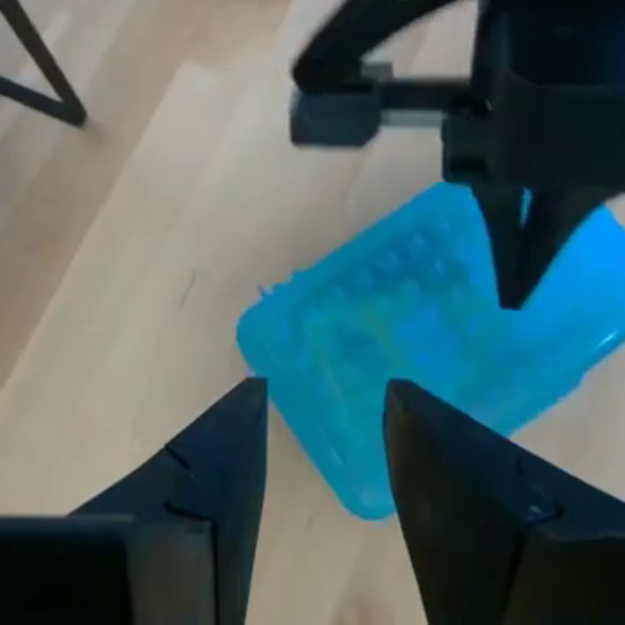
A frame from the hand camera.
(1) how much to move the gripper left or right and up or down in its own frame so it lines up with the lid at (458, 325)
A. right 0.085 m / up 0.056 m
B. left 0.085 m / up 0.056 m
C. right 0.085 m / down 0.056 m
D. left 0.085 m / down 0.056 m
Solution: C. right 0.085 m / down 0.056 m
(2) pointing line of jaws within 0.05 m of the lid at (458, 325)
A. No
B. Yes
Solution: A. No
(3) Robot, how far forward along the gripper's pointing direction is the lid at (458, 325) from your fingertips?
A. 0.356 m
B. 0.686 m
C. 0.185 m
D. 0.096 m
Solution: C. 0.185 m
